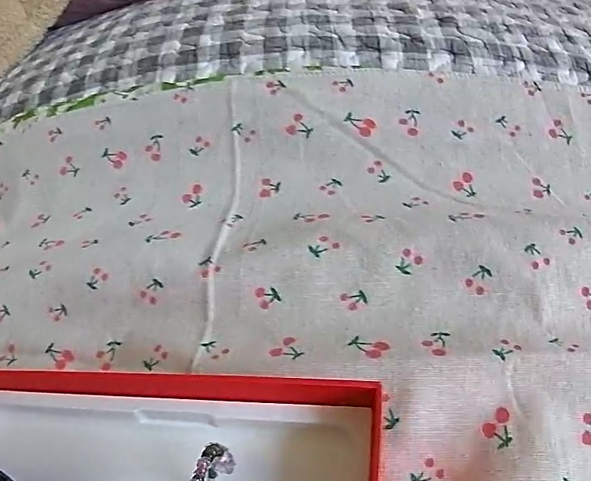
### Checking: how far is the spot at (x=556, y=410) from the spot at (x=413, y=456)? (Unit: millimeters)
roughly 66 millimeters

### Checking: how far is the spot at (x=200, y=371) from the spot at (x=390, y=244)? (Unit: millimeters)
roughly 105 millimeters

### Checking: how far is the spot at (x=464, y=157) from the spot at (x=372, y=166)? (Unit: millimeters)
roughly 54 millimeters

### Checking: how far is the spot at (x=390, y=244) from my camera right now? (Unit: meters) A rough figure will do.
roughly 0.22 meters

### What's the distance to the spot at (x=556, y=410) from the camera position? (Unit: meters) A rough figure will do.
roughly 0.17 meters

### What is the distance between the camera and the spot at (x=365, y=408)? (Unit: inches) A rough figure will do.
roughly 6 inches

